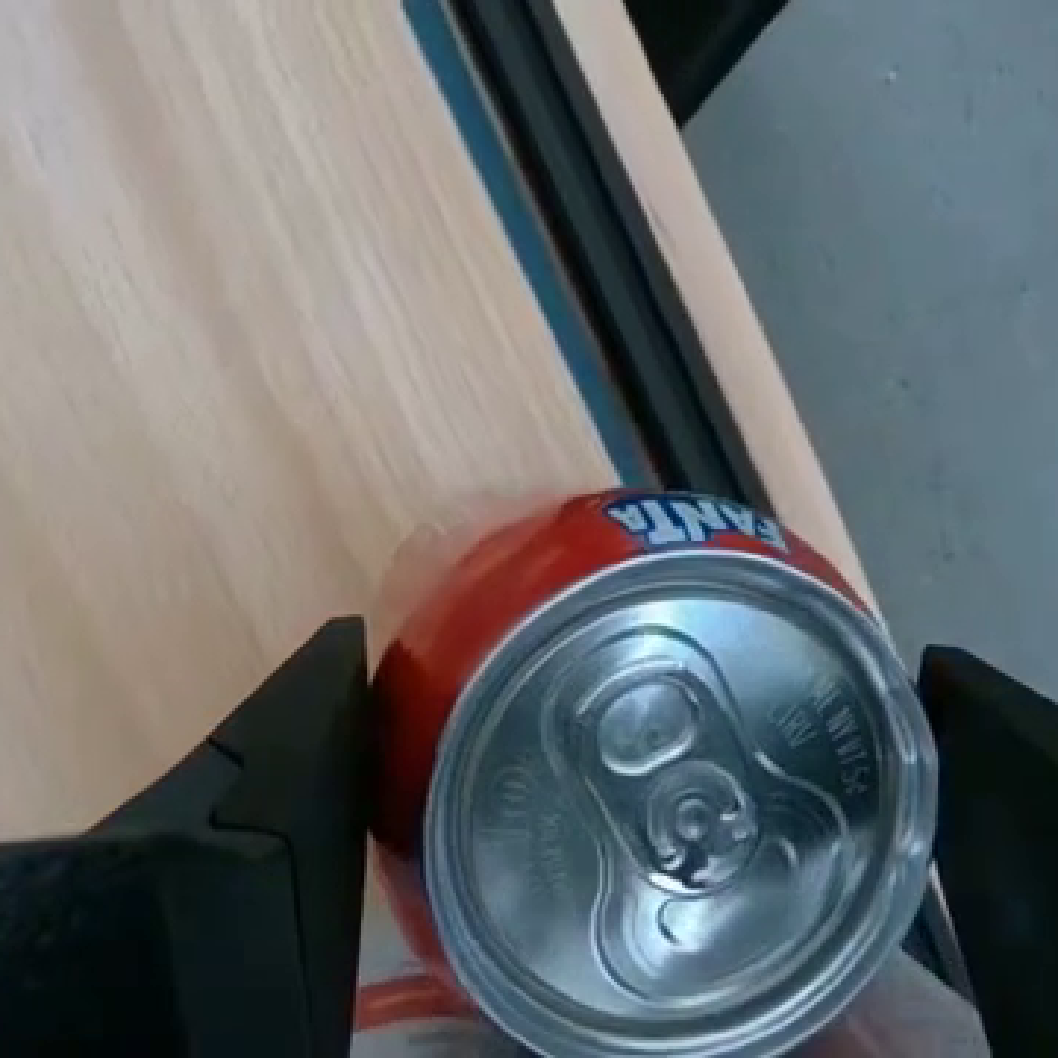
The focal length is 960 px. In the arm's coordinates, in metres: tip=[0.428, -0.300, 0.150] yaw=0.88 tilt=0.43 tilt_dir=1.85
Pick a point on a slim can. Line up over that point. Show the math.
Slim can: pixel (662, 768)
Going straight down, the gripper lands at: (674, 696)
Offset right in the picture ≈ -0.008 m
Offset up in the picture ≈ -0.003 m
Picture right, in the arm's axes = (cos(yaw), sin(yaw)) = (cos(0.88), sin(0.88)) = (0.637, 0.771)
Picture up, in the arm's axes = (-sin(yaw), cos(yaw)) = (-0.771, 0.637)
Move = offset right × picture right + offset up × picture up = -0.008 × (0.637, 0.771) + (-0.003) × (-0.771, 0.637) = (-0.003, -0.008) m
Goal = tip + move = (0.428, -0.300) + (-0.003, -0.008) = (0.425, -0.308) m
Length of the move = √((-0.003)² + (-0.008)²) = 0.009 m
Lined up to begin with (within 0.02 m)? 0.009 < 0.02, so yes
